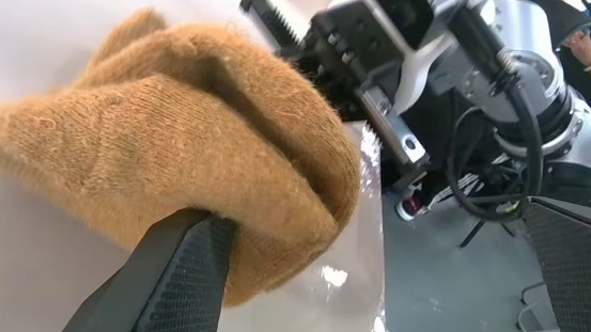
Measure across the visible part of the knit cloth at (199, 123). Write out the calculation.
True size ≈ 5.6 cm
Opposite edges: (123, 246), (250, 42)
Apparent size = √((250 − 123)² + (246 − 42)²) = 240 px
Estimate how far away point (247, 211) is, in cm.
8.6
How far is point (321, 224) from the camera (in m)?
0.09
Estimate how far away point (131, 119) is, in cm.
8.6
